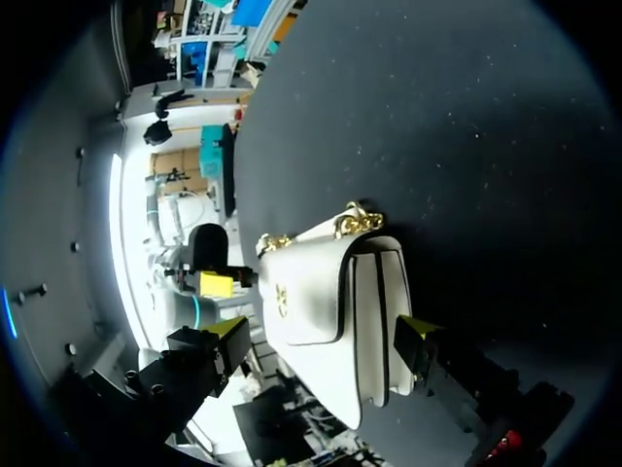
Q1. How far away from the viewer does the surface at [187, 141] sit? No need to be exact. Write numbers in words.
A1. Two hundred forty-three centimetres.

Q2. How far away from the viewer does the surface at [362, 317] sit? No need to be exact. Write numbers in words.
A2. Eleven centimetres.

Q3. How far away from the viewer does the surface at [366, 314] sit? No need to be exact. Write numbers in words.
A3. Eleven centimetres.

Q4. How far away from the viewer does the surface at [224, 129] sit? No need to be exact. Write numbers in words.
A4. One hundred eighteen centimetres.

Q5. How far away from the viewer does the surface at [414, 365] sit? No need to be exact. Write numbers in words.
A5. Eight centimetres.

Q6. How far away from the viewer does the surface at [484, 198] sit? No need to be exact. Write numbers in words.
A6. Eight centimetres.

